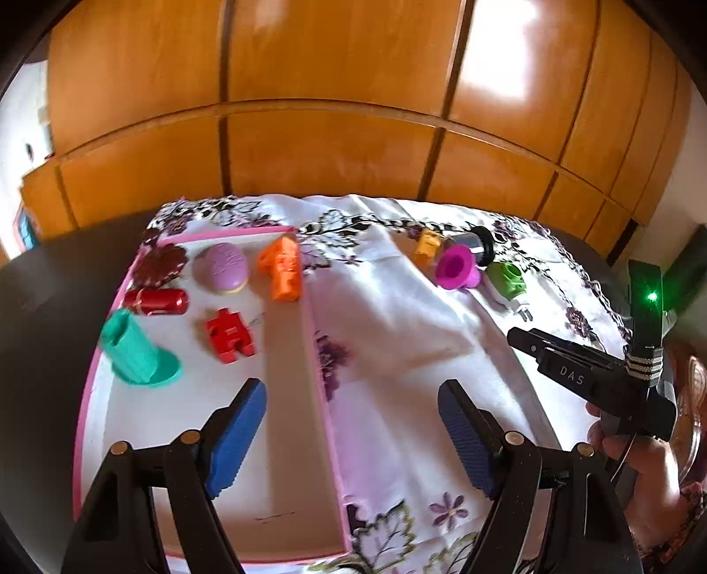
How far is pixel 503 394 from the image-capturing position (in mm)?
212

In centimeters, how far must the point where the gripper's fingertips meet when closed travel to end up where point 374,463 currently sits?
7.9

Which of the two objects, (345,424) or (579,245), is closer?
(345,424)

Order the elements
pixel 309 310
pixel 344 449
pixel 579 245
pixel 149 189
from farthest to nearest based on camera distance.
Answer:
pixel 579 245 → pixel 149 189 → pixel 309 310 → pixel 344 449

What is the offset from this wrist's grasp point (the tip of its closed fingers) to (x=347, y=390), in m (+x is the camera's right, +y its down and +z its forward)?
(-0.003, 0.027, 0.068)

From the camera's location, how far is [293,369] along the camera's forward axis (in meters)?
0.203

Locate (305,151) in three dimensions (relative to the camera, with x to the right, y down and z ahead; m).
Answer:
(-0.079, -0.267, 0.400)

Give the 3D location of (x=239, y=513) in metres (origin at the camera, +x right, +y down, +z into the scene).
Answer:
(-0.071, 0.129, 0.124)

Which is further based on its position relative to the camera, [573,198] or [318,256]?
[573,198]

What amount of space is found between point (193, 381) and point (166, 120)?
0.417 m

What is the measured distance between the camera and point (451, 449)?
17.2cm

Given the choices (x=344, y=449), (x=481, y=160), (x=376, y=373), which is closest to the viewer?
(x=344, y=449)

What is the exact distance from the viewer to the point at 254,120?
1.104 ft

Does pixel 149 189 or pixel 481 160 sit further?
pixel 481 160

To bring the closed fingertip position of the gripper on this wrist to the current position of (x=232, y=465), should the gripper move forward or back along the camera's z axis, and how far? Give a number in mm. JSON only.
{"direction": "back", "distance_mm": 59}

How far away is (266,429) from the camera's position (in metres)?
0.168

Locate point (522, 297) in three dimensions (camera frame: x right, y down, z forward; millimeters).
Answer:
(205, -13, 281)

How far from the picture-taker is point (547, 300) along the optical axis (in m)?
0.335

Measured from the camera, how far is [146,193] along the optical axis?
14.21 inches

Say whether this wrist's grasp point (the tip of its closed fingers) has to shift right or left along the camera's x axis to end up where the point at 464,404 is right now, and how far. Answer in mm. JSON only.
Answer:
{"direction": "right", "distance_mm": 42}

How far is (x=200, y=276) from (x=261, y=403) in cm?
20.8

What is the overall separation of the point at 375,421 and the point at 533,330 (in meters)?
0.184

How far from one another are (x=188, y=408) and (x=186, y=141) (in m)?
0.414

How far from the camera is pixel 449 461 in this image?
16.5 centimetres

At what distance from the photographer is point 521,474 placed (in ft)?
0.173

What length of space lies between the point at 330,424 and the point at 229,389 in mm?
80

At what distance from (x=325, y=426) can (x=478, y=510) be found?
130mm
